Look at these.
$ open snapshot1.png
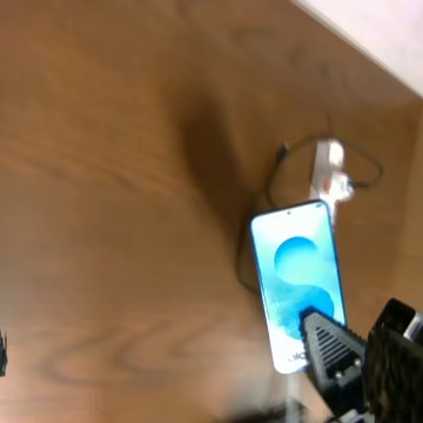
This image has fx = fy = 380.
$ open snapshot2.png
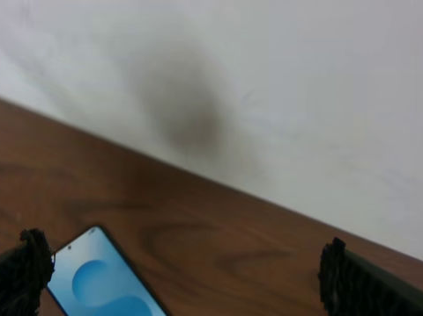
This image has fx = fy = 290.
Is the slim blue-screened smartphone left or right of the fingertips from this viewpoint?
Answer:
left
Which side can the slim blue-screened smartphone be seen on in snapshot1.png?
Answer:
right
